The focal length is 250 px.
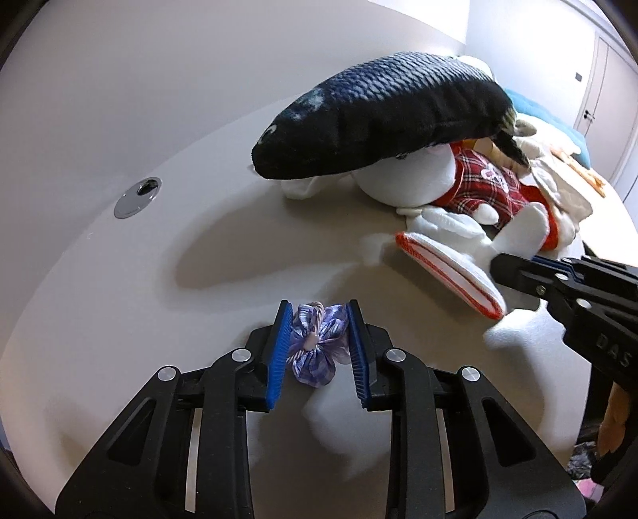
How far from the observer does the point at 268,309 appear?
13.8 centimetres

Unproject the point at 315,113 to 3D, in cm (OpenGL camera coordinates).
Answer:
(-0.3, 6.6, -10.1)

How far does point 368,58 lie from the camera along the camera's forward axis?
0.476 metres

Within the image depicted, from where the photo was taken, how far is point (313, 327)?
108 mm

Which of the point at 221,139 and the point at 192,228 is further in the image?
the point at 221,139

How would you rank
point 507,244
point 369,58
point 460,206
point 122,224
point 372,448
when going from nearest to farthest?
point 372,448 < point 507,244 < point 460,206 < point 122,224 < point 369,58

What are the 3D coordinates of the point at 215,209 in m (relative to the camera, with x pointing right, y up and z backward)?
(-0.088, 0.038, -0.190)

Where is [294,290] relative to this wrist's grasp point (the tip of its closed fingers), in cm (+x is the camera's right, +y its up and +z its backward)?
(-1.6, 1.4, -1.5)

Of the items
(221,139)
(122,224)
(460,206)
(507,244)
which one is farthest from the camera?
(221,139)

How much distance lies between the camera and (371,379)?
2.69 inches

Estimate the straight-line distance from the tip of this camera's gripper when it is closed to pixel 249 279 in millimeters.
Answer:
53

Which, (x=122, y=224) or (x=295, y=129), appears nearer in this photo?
(x=295, y=129)

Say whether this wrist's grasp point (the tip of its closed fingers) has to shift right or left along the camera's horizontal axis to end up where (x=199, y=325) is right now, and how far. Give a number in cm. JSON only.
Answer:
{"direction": "left", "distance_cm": 7.3}

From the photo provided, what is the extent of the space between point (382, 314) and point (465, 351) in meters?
0.057

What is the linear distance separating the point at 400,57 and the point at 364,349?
0.503 ft

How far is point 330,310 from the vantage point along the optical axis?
11.4 cm

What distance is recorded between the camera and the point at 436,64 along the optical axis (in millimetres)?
96

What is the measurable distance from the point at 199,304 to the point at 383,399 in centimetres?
12.3

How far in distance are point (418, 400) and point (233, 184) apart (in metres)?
0.215

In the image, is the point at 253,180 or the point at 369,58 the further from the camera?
the point at 369,58

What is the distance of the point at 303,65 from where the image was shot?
0.346 metres

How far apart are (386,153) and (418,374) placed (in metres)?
0.097

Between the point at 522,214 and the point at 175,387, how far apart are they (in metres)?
0.183

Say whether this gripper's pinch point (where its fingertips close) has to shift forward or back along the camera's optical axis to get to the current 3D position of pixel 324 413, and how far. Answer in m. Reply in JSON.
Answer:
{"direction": "back", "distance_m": 0.027}

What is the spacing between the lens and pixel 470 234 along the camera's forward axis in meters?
0.125

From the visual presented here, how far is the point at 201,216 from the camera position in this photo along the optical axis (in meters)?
0.186

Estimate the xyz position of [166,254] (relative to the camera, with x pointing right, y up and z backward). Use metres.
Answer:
(-0.118, 0.000, -0.162)
